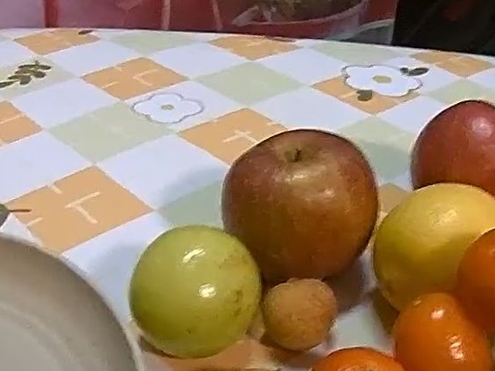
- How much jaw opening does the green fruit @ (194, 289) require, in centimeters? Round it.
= 5
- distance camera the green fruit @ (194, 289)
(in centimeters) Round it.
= 22
